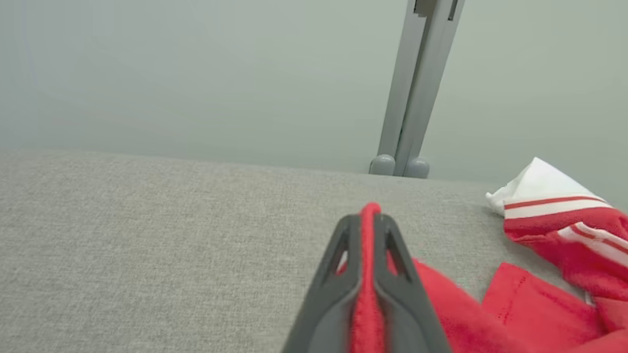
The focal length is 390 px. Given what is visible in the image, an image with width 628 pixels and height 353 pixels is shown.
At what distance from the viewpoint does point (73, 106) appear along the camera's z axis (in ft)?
1.904

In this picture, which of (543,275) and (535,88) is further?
(535,88)

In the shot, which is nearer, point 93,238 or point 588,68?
point 93,238

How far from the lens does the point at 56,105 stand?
22.82 inches

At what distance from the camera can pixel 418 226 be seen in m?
0.288

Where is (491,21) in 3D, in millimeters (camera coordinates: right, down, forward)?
(251, -219, 534)

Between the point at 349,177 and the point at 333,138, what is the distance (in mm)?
278

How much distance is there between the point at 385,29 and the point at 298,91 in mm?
149

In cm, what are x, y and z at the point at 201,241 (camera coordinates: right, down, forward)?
(-7.2, 4.2, 25.6)

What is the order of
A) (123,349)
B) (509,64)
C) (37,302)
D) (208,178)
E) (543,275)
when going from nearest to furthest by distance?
(123,349), (37,302), (543,275), (208,178), (509,64)

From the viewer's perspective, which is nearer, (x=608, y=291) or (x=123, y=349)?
(x=123, y=349)

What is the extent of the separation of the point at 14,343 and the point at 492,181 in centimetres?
67.7

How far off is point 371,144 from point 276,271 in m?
0.427

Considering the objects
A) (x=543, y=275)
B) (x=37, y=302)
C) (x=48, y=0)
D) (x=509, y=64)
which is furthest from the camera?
(x=509, y=64)

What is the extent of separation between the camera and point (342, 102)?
593 millimetres

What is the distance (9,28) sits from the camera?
51.8 centimetres

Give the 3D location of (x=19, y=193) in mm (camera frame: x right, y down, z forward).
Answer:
(-206, 12, 287)

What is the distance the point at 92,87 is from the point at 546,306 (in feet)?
1.968

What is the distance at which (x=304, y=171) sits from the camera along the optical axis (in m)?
0.353

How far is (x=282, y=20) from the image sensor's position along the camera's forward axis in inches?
20.75

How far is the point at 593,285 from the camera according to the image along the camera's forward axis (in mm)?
225

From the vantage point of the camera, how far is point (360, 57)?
558 millimetres

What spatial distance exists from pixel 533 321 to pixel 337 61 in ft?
1.435
